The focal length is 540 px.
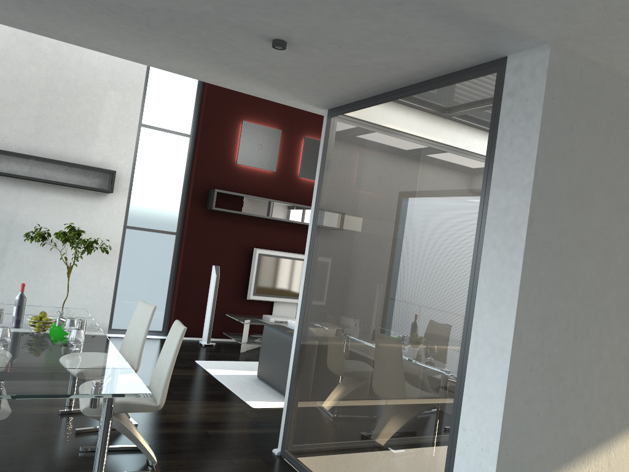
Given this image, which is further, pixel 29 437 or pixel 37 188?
pixel 37 188

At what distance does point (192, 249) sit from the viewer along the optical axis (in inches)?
322

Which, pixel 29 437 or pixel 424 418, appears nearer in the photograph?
pixel 424 418

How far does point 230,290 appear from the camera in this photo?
8.51 meters

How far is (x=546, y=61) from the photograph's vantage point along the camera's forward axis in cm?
253

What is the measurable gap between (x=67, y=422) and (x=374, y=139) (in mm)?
3198

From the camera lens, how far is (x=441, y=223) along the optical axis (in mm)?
2996

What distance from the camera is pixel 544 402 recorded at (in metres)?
2.62

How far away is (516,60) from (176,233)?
253 inches

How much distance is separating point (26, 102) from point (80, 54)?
3.14 feet

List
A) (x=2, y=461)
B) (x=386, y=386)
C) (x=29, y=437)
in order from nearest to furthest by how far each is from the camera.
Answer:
(x=386, y=386), (x=2, y=461), (x=29, y=437)

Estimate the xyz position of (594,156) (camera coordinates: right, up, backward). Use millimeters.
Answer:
(1397, 397, -2720)

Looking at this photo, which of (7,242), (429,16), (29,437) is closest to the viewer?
(429,16)

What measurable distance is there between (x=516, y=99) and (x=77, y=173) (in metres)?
5.99

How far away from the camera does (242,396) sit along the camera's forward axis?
18.3 ft

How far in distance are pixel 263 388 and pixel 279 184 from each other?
12.4ft

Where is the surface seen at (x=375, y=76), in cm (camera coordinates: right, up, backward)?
(37, 97, -333)

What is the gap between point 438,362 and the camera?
2880 millimetres

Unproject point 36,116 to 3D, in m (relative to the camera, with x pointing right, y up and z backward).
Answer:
(-3.61, 1.55, -7.07)

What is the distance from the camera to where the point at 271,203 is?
27.7 feet

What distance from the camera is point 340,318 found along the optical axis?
3730mm

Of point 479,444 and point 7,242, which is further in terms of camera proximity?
point 7,242

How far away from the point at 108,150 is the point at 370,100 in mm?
4965
